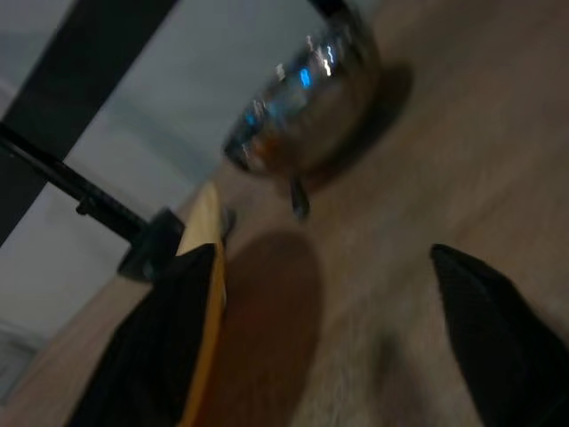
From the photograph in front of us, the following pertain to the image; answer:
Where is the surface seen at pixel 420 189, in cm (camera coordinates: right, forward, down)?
(7.3, 19.2, -0.9)

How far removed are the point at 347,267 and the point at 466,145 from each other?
0.09 metres

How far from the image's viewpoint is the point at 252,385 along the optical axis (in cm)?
18.8

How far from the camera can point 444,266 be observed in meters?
0.10

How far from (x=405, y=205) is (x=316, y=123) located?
0.352 ft

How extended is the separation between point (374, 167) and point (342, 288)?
0.09m

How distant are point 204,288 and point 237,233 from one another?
27.8 cm

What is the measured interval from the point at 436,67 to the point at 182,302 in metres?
0.26

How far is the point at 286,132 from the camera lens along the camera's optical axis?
27.7 cm

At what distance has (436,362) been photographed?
0.12m

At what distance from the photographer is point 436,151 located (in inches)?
7.94

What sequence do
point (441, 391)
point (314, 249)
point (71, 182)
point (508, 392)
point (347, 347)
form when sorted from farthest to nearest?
1. point (71, 182)
2. point (314, 249)
3. point (347, 347)
4. point (441, 391)
5. point (508, 392)

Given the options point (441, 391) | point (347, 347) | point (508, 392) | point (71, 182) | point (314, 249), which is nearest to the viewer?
point (508, 392)

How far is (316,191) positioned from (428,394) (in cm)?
18.4

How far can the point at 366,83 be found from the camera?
0.889 ft

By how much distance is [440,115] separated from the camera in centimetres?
22.3

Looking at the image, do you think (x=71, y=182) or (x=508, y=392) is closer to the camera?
(x=508, y=392)

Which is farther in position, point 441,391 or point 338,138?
point 338,138

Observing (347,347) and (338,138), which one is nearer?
(347,347)

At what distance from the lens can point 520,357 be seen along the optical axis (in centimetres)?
6.7

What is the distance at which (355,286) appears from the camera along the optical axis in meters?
0.18

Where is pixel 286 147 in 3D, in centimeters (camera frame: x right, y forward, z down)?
(0.2, 28.8, -4.7)

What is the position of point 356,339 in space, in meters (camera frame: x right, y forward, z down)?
(0.032, 0.157, 0.058)
